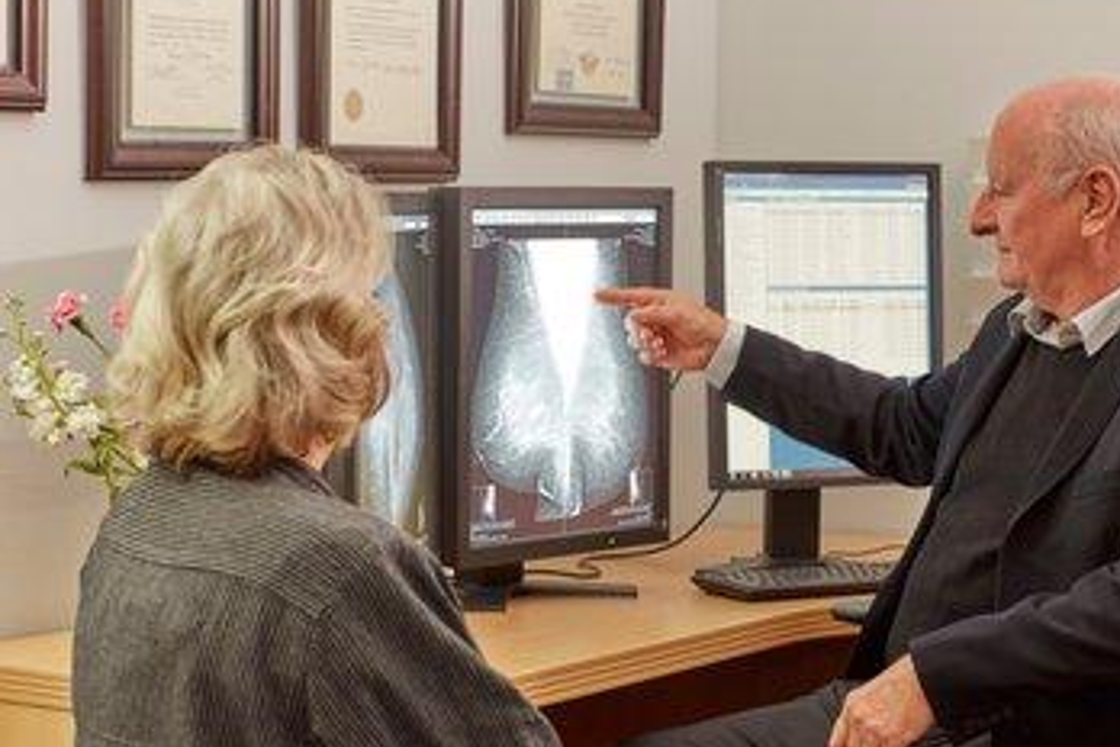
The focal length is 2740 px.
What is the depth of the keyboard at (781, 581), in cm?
331.6
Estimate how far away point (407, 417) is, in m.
3.012
